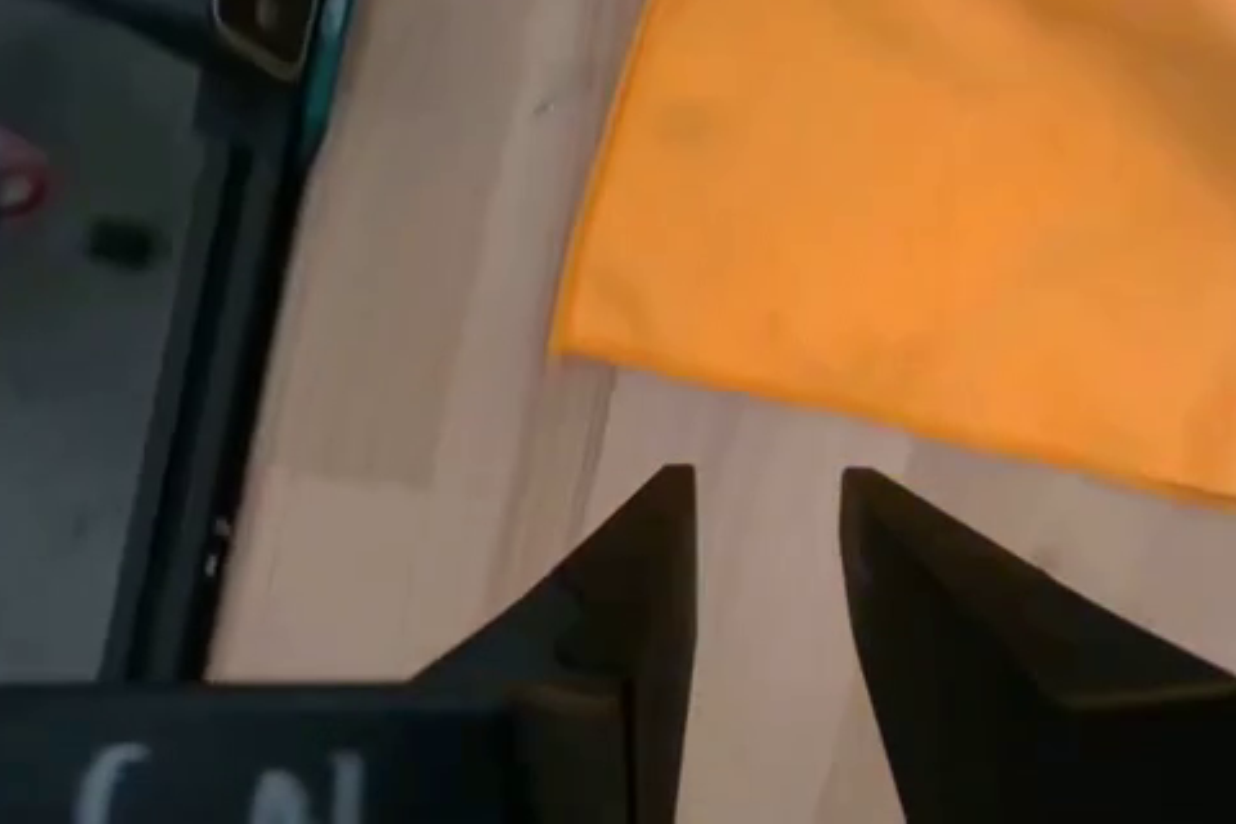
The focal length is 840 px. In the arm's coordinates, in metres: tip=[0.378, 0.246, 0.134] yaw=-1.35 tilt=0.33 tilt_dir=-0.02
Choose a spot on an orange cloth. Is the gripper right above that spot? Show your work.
Orange cloth: at (1059, 191)
Going straight down, the gripper lands at: (707, 401)
Error right in the picture ≈ 0.111 m
Error up in the picture ≈ 0.065 m
Picture right, in the arm's axes = (cos(yaw), sin(yaw)) = (cos(-1.35), sin(-1.35)) = (0.219, -0.976)
Picture up, in the arm's axes = (-sin(yaw), cos(yaw)) = (0.976, 0.219)
Move = error right × picture right + error up × picture up = 0.111 × (0.219, -0.976) + 0.065 × (0.976, 0.219) = (0.088, -0.094) m
Goal = tip + move = (0.378, 0.246) + (0.088, -0.094) = (0.466, 0.152) m
Distance to move = √(0.088² + (-0.094)²) = 0.129 m
Lined up (within 0.02 m)? 0.129 ≥ 0.02, so no
